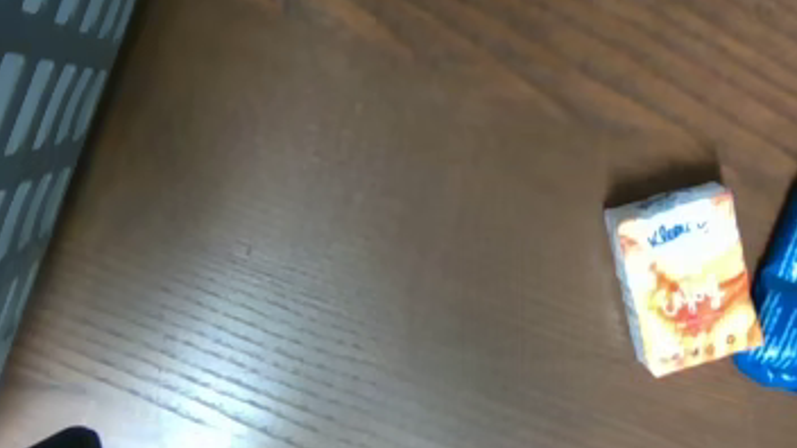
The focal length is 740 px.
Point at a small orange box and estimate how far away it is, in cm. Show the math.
Pixel: (671, 231)
Opposite edges: (666, 195), (702, 361)
Span in pixels = sqrt((702 - 666)^2 + (361 - 195)^2) = 170 px
Real span: about 7.4 cm
Distance from the camera = focal length * real span / span in pixels = 740 * 7.4 / 170 = 32.2 cm
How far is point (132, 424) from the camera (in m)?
0.319
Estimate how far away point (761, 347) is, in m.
0.336
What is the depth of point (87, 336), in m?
0.312
